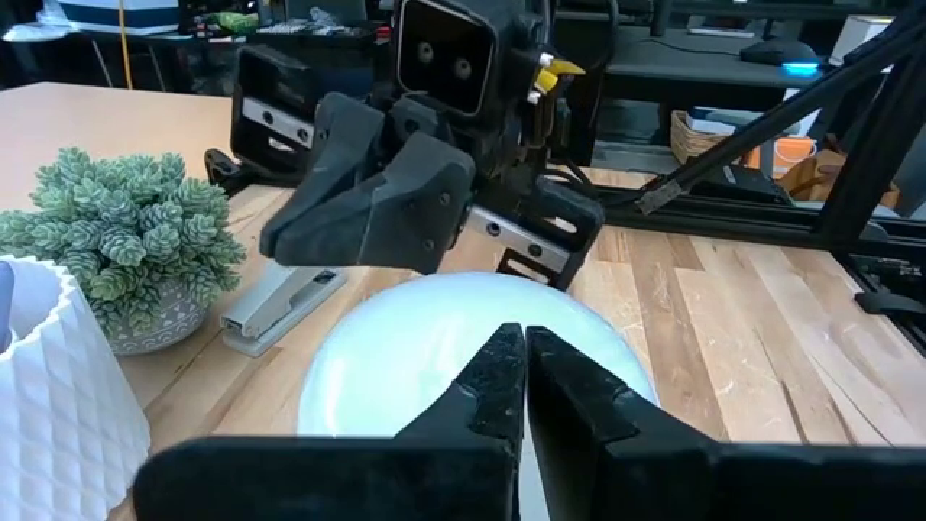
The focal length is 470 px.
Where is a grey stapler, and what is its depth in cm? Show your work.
Pixel: (291, 290)
Edge pixels: (258, 281), (297, 323)
Apparent span = sqrt((297 - 258)**2 + (323 - 281)**2) = 57 px
Actual span ~ 4.6 cm
Depth = focal length * actual span / apparent span = 470 * 4.6 / 57 = 37.9 cm
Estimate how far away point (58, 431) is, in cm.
21.3
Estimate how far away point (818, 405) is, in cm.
33.8
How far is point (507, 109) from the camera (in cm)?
21.3
